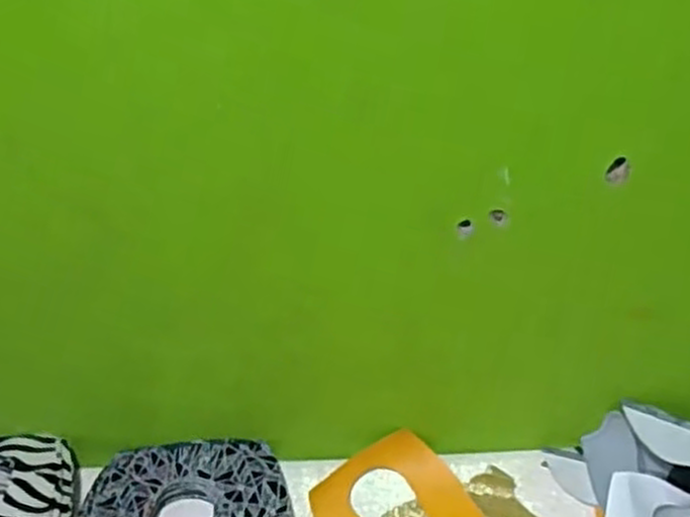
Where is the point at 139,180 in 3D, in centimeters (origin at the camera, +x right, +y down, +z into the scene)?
(-15.1, -5.6, 59.6)

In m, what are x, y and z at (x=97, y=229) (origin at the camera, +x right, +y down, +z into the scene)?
(-0.190, -0.021, 0.621)

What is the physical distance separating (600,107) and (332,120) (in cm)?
18.1

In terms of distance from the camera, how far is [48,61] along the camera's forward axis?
556mm

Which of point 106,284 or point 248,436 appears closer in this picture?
point 106,284

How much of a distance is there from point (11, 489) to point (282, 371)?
271mm

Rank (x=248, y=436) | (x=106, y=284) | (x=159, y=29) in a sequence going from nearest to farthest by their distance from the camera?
1. (x=159, y=29)
2. (x=106, y=284)
3. (x=248, y=436)

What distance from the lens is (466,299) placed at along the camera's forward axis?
665 mm

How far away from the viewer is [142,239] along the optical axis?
2.042 feet

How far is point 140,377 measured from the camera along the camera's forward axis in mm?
729

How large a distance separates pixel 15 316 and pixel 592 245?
1.567ft

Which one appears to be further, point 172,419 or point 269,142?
point 172,419

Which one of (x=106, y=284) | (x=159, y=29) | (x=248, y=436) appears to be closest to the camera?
(x=159, y=29)

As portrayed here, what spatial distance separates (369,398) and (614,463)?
9.07 inches

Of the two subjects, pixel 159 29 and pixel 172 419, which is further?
pixel 172 419

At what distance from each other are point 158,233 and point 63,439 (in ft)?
0.899

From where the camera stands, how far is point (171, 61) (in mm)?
549

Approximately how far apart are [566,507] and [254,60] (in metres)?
0.478

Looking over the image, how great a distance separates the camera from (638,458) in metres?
0.714

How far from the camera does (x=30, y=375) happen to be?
729 mm

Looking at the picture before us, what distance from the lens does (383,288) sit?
638mm

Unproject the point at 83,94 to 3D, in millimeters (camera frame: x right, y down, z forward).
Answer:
(-182, -112, 568)

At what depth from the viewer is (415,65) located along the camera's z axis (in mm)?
535
